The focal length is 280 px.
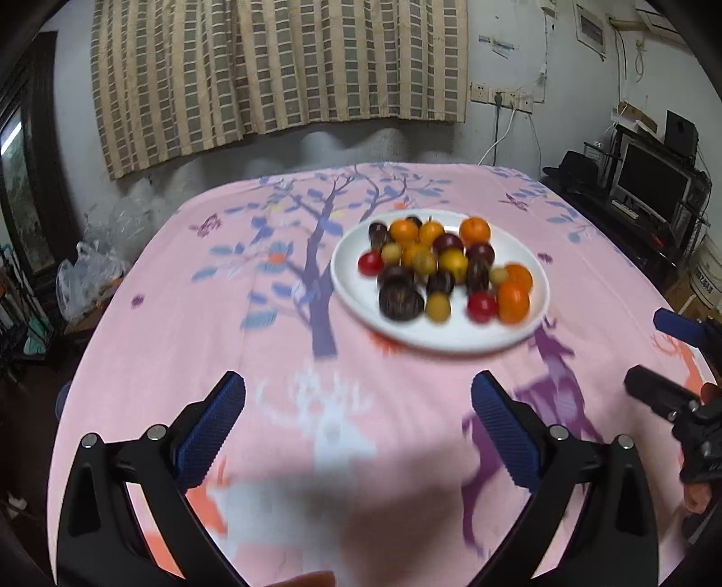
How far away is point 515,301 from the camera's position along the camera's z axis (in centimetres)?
23.6

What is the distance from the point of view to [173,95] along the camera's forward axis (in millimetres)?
568

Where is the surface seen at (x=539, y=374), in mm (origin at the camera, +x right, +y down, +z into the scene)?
(175, 74, 219)

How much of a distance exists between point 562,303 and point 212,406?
37.1cm

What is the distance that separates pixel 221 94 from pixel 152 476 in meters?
0.919

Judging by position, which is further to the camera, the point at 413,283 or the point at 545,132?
the point at 545,132

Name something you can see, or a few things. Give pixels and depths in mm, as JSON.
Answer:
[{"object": "soft pink tree-and-deer printed tablecloth", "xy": [189, 316], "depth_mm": 286}]

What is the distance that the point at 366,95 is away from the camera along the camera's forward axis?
77.0 cm

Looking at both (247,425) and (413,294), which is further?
(413,294)

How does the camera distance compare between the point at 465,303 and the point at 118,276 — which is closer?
the point at 465,303

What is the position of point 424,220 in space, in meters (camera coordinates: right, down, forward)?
(0.098, -0.114, 0.392)

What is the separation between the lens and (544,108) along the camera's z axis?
846 millimetres

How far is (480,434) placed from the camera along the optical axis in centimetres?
18.6

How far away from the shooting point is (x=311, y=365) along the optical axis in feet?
0.808

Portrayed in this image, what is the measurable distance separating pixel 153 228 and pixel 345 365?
3.890 feet

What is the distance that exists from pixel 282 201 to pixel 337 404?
1.318 feet

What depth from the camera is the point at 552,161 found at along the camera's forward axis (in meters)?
1.015

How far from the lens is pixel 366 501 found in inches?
6.18
